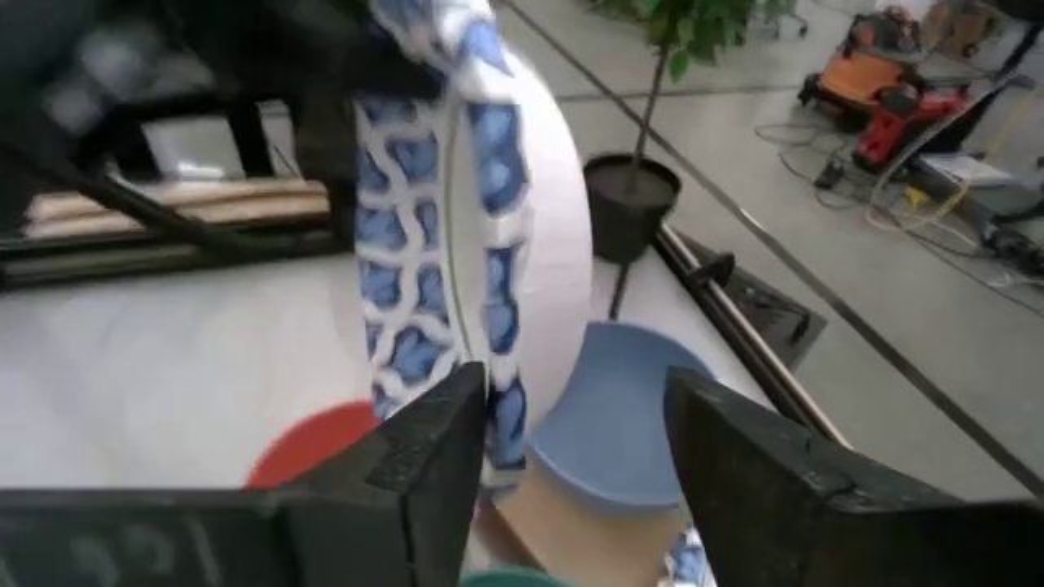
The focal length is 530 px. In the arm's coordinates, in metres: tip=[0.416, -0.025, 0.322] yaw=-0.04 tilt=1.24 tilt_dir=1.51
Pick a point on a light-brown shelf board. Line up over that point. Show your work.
Light-brown shelf board: at (563, 547)
Going straight down, the gripper lands: below the picture
Error right in the picture: about 0.034 m
Error up in the picture: about 0.098 m
Picture right, in the arm's axes = (cos(yaw), sin(yaw)) = (cos(-0.04), sin(-0.04)) = (0.999, -0.040)
Picture up, in the arm's axes = (-sin(yaw), cos(yaw)) = (0.040, 0.999)
Move = error right * picture right + error up * picture up = 0.034 * (0.999, -0.040) + 0.098 * (0.040, 0.999) = (0.038, 0.097) m
Goal = tip + move = (0.416, -0.025) + (0.038, 0.097) = (0.454, 0.072) m
Distance to move = sqrt(0.038^2 + 0.097^2) = 0.104 m
Lined up before moving (within 0.02 m)? 0.104 >= 0.02, so no
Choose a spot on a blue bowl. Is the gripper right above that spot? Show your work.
Blue bowl: at (620, 410)
Going straight down, the gripper lands: below the picture
Error right in the picture: about 0.078 m
Error up in the picture: about 0.189 m
Picture right, in the arm's axes = (cos(yaw), sin(yaw)) = (cos(-0.04), sin(-0.04)) = (0.999, -0.040)
Picture up, in the arm's axes = (-sin(yaw), cos(yaw)) = (0.040, 0.999)
Move = error right * picture right + error up * picture up = 0.078 * (0.999, -0.040) + 0.189 * (0.040, 0.999) = (0.085, 0.186) m
Goal = tip + move = (0.416, -0.025) + (0.085, 0.186) = (0.501, 0.161) m
Distance to move = sqrt(0.085^2 + 0.186^2) = 0.205 m
Lined up (within 0.02 m)? 0.205 >= 0.02, so no
